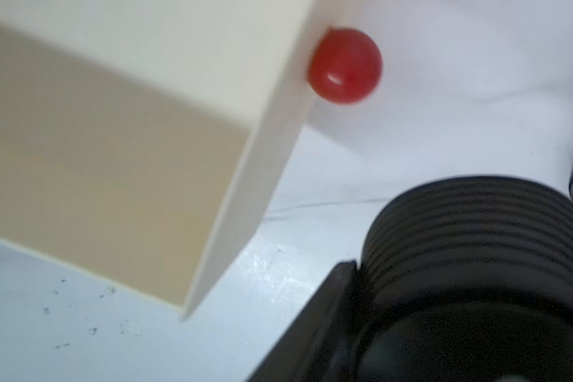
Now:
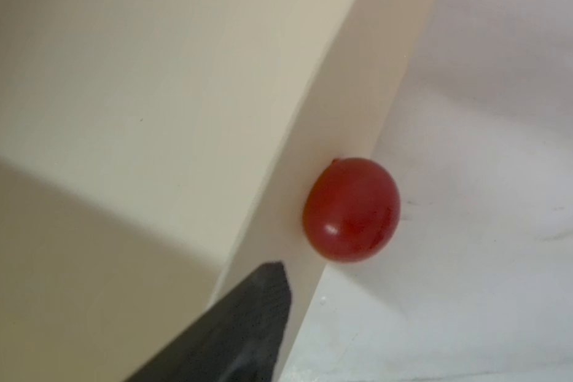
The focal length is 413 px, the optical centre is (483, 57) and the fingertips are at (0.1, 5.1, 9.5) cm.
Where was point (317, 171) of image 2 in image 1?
[318, 35]
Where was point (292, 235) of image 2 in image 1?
[296, 82]
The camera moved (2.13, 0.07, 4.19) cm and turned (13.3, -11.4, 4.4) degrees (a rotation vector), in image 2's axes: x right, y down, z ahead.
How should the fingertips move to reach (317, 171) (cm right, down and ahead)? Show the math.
In image 1: (318, 35)
Lens distortion: small
Without the rotation = (318, 35) rotated by (-13.3, 11.4, -4.4) degrees = (408, 140)
Parallax in x = 408 - 317 = 91 px
Pixels from centre = 408 - 483 = -75 px
Depth = (focal length × move right - pixels from centre × move ahead) / parallax = (413 × 2.13 - (-75) × 4.19) / 91 = (879.69 - (-314.25)) / 91 = 1193.94 / 91 = 13.1 cm
Right of the camera ≈ -5.3 cm
Down from the camera ≈ 3.4 cm
Offset = (right, down, depth) - fingertips = (-5.3, 3.4, 13.1) - (0.1, 5.1, 9.5) = (-5.4, -1.7, 3.6) cm
Between the fingers? no
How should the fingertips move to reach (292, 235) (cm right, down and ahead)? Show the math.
In image 1: (296, 82)
Lens distortion: small
Without the rotation = (296, 82) rotated by (-13.3, 11.4, -4.4) degrees = (388, 188)
Parallax in x = 388 - 292 = 96 px
Pixels from centre = 388 - 483 = -95 px
Depth = (focal length × move right - pixels from centre × move ahead) / parallax = (413 × 2.13 - (-95) × 4.19) / 96 = (879.69 - (-398.05)) / 96 = 1277.74 / 96 = 13.3 cm
Right of the camera ≈ -6.2 cm
Down from the camera ≈ 5.4 cm
Offset = (right, down, depth) - fingertips = (-6.2, 5.4, 13.3) - (0.1, 5.1, 9.5) = (-6.3, 0.3, 3.8) cm
Between the fingers? no
